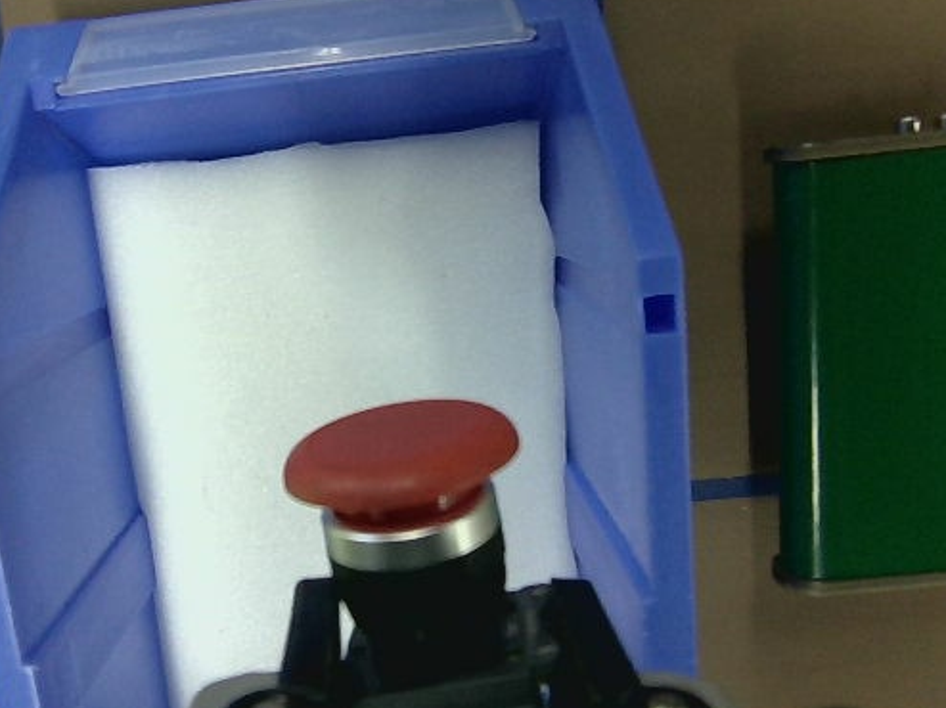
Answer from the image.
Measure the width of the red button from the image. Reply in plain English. In reality, the red button is 4.0 cm wide.
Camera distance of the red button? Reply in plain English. The distance between the lens and the red button is 14.1 cm.
